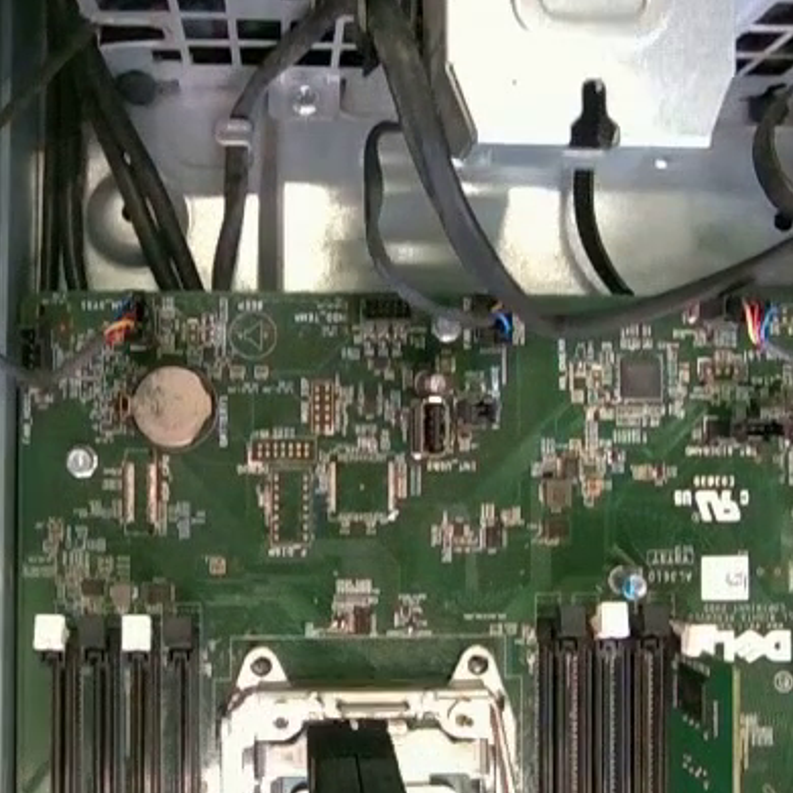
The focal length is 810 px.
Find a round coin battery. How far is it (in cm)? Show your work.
Location: (169, 405)
Endpoints: (144, 378), (200, 434)
Span in the image = √((200 − 144)² + (434 − 378)²) = 79 px
True span ≈ 2.0 cm
Depth = focal length × true span / span in the image = 810 × 2.0 / 79 = 20.5 cm
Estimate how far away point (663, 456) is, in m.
0.212
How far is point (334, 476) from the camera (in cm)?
20.9
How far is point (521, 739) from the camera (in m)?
0.208
